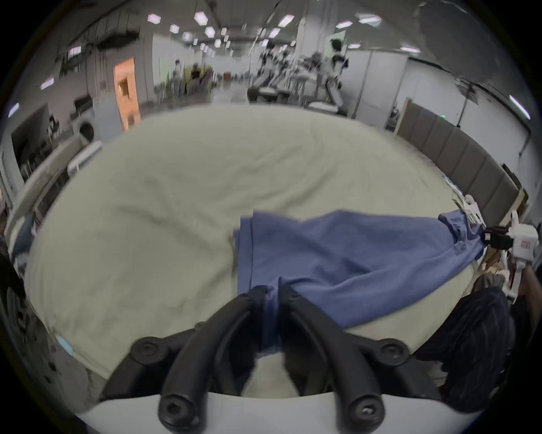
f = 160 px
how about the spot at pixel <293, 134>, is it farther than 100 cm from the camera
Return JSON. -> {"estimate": false}
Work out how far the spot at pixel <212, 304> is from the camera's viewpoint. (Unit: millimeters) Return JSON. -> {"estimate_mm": 137}
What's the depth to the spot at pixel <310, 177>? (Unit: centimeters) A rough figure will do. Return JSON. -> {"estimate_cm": 30}
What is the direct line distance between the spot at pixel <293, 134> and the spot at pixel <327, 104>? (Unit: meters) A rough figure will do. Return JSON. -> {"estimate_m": 2.44}
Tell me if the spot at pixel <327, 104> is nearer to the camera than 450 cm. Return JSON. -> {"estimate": true}
